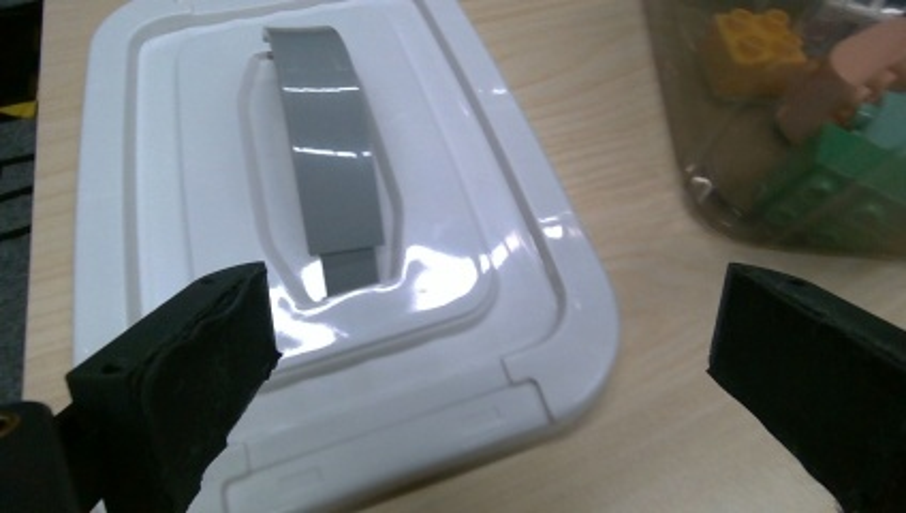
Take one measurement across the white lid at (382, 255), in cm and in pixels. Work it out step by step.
Actual size ~ 17.7 cm
Edge pixels: (77, 255), (595, 255)
Size in pixels = 595 - 77 = 518 px
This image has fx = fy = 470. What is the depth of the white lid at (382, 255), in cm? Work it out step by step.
Depth = focal length * actual size / size in pixels = 470 * 17.7 / 518 = 16.1 cm
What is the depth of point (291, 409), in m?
0.14
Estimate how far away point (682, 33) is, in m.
0.24
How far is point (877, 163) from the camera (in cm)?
15.5
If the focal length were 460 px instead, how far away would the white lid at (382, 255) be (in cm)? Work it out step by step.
Depth = focal length * actual size / size in pixels = 460 * 17.7 / 518 = 15.7 cm
